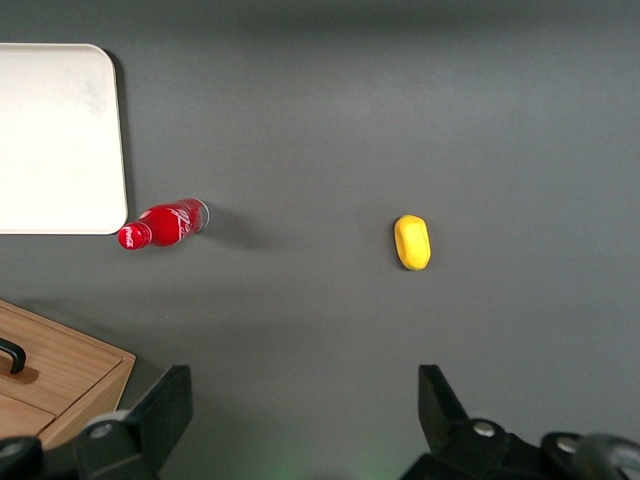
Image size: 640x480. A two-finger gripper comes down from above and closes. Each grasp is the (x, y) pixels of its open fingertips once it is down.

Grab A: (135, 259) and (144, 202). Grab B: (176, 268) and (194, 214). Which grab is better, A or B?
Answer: A

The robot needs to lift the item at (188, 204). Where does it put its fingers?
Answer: [[134, 259], [147, 202]]

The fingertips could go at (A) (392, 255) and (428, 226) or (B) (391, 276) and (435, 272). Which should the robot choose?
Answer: A

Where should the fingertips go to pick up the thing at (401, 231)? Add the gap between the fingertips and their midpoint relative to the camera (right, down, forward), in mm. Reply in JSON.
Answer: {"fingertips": [[389, 244], [432, 236]], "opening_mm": 64, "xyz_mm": [128, 0, 573]}

